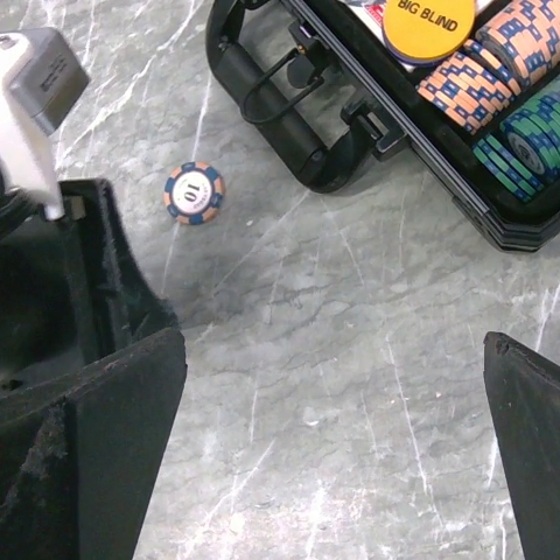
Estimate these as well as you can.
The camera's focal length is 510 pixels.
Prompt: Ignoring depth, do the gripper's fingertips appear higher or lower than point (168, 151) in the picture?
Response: Lower.

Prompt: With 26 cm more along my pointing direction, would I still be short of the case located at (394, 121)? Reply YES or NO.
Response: NO.

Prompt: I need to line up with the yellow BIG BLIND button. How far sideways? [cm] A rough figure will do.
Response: Right: 4 cm.

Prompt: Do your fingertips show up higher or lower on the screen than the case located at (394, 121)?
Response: Lower.

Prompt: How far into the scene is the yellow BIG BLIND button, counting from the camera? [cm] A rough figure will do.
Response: 26 cm.

